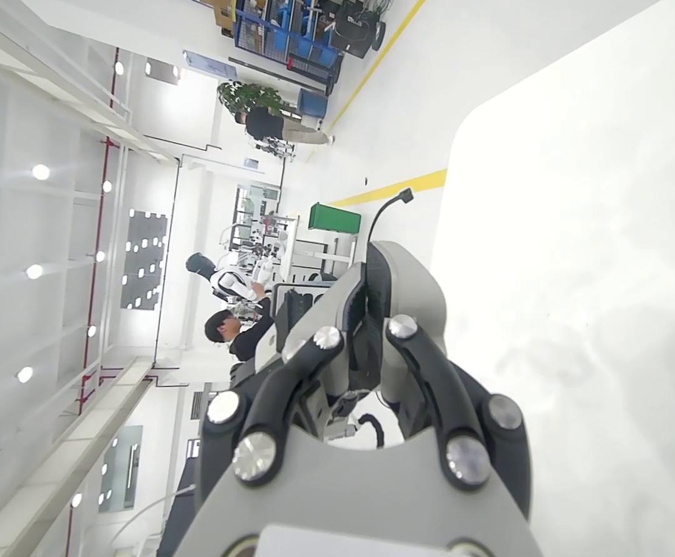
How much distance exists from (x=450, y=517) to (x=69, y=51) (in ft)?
23.230

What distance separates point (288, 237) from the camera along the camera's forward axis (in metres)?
2.704

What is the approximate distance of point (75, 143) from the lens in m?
5.306

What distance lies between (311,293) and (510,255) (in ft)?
0.741

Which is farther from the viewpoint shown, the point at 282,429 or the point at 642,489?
the point at 642,489

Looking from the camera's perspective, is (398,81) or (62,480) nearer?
(398,81)

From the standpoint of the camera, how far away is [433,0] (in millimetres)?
1806

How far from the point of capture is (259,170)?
21.623ft

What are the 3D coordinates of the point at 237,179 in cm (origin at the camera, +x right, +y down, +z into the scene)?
(-228.6, -234.6, 660.9)

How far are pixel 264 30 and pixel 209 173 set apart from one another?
3402 millimetres

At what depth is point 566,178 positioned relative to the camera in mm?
242

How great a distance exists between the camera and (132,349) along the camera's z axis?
7.012m

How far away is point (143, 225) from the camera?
656.8 cm

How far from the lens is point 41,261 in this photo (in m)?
5.044

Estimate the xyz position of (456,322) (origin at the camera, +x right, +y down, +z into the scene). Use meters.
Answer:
(0.165, 0.060, 0.372)

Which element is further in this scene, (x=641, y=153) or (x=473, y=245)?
(x=473, y=245)

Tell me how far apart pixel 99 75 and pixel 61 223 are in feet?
8.955
